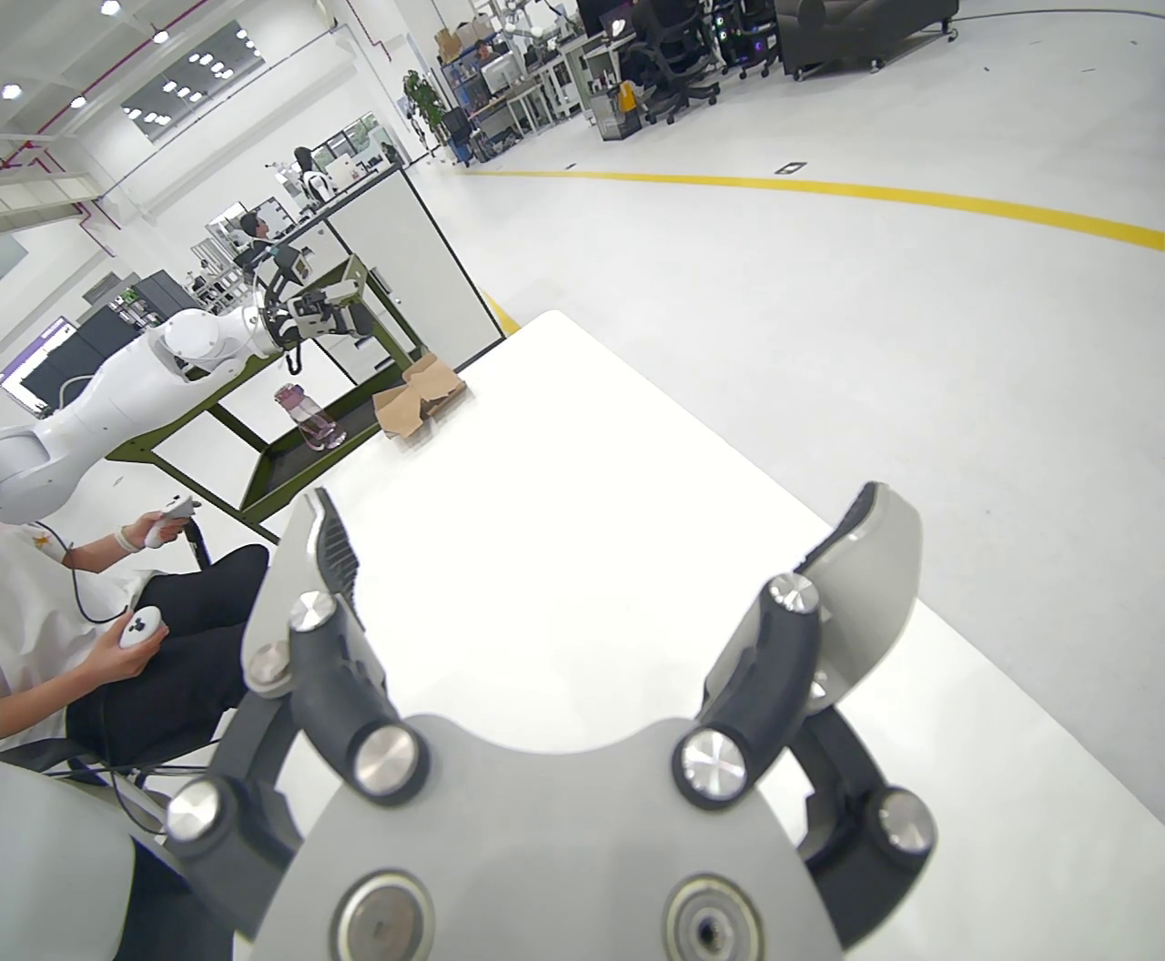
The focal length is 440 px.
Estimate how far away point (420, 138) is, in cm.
470.6
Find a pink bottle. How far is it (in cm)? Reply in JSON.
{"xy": [309, 418], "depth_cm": 108.9}
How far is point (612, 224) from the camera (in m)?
2.554
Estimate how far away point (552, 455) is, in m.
0.511
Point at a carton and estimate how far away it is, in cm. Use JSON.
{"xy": [420, 395], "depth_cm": 67.2}
